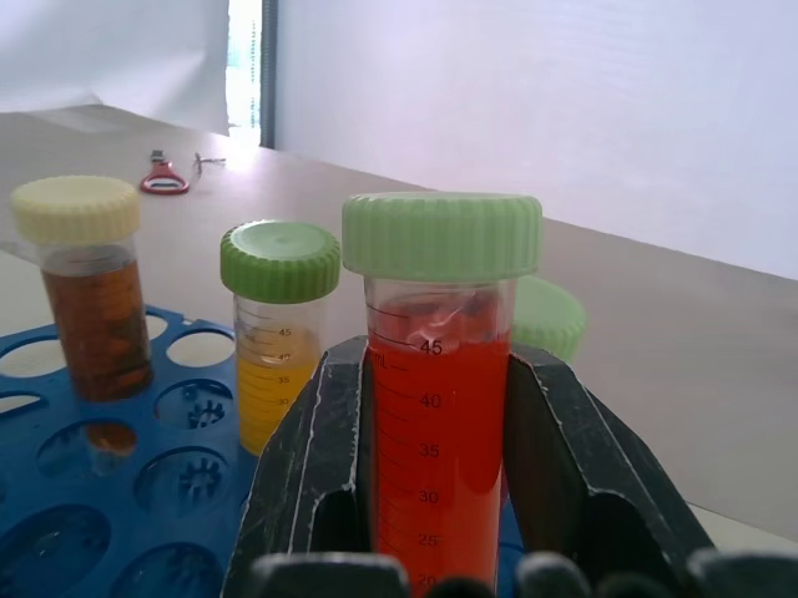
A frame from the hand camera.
- If one person said the cream cap located at x=59, y=211 is left of the green cap located at x=425, y=237 and another said the green cap located at x=425, y=237 is left of the cream cap located at x=59, y=211, which claim would be right, the second claim or the first claim?
= the first claim
- With focus locked on the cream cap located at x=59, y=211, does the green cap located at x=425, y=237 sit in front of the focus or behind the focus?
= in front of the focus
- An arrow in the image starts at the green cap located at x=425, y=237 and ends at the cream cap located at x=59, y=211. Ignoring vertical movement, which way does it point, right or left?
= left
